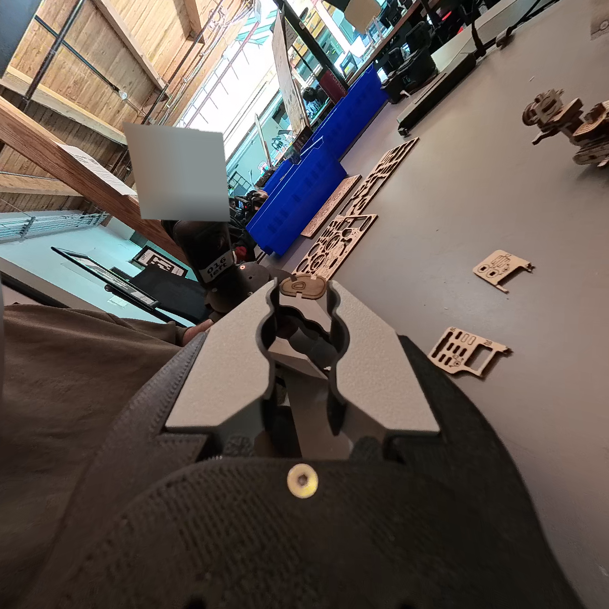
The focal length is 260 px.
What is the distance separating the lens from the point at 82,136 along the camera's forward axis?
3.971 m

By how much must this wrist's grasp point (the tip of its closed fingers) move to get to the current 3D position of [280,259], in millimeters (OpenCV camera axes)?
(-62, -101, 509)

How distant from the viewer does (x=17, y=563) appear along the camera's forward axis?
0.429ft

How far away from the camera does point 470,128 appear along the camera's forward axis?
312 millimetres

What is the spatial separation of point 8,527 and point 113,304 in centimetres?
442.8

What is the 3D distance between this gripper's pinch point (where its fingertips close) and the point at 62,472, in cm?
21.0

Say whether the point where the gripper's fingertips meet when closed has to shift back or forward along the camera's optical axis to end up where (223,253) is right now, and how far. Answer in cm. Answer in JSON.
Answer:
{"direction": "forward", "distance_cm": 10.5}

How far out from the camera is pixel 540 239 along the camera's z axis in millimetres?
164

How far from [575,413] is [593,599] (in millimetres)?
59

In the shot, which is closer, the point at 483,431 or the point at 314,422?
the point at 483,431

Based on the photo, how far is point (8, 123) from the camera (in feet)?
4.736

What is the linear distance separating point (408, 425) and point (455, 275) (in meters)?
0.172

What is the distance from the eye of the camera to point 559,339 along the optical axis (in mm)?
127

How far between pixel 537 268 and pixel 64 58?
5.081 m

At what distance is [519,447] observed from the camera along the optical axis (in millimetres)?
115

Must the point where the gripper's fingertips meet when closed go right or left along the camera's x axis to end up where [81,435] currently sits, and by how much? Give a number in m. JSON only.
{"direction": "left", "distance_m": 0.174}

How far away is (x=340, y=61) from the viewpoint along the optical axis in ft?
13.206

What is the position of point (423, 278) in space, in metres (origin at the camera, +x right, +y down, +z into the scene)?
(0.105, -0.023, 0.225)

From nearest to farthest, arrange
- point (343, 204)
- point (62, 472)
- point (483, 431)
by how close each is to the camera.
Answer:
point (483, 431), point (62, 472), point (343, 204)

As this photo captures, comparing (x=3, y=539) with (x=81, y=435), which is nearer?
(x=3, y=539)

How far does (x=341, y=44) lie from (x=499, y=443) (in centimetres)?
572.8

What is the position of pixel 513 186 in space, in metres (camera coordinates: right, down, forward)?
(0.169, -0.096, 0.207)

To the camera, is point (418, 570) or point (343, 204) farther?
point (343, 204)

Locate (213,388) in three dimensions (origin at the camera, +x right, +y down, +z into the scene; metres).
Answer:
(-0.026, 0.024, 0.073)

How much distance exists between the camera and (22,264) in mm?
3193

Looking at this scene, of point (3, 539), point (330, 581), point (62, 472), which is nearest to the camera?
point (330, 581)

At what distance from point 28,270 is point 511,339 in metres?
4.699
